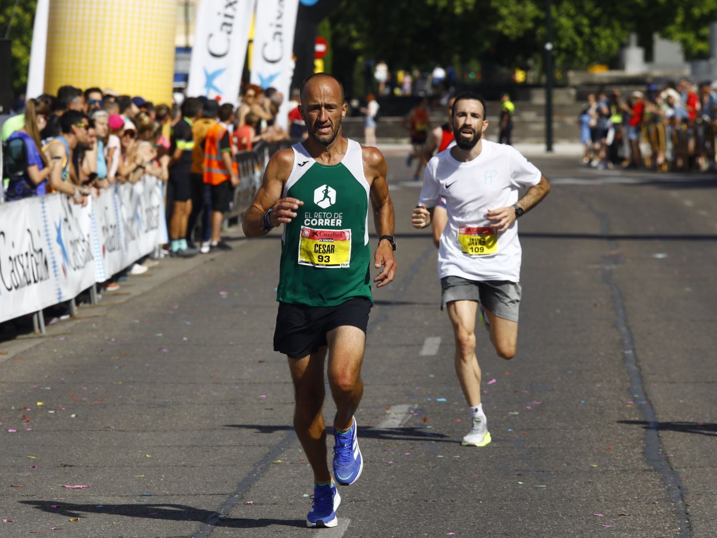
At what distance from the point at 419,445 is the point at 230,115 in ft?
37.0

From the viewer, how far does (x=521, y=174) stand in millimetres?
8355

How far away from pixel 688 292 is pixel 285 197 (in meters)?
9.59

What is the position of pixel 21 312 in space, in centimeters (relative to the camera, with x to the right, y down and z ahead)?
(-273, 36, 1209)

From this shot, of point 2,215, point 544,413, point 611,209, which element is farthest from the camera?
point 611,209

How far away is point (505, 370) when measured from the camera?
10549 mm

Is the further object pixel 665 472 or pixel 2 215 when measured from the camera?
pixel 2 215

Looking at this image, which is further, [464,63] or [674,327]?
[464,63]

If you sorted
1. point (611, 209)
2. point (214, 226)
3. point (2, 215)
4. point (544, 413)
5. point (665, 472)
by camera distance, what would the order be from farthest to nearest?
point (611, 209) → point (214, 226) → point (2, 215) → point (544, 413) → point (665, 472)

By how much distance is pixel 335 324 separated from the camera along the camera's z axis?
6.13 meters

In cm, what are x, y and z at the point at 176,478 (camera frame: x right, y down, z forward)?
(-88, 102, 727)

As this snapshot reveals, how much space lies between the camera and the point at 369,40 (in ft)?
208

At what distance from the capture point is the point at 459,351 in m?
8.21

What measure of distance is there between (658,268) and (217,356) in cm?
743

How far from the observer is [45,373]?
1056 cm

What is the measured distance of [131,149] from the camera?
53.9 feet

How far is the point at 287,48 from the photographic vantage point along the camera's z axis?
2562cm

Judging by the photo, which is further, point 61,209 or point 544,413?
point 61,209

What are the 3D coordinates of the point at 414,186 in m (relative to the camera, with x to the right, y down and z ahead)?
(1.19, -1.75, 31.73)

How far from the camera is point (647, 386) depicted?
9.85 metres

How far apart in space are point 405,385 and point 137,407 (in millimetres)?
1825

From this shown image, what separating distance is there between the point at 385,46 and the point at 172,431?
2198 inches

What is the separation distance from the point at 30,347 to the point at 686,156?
88.3 ft
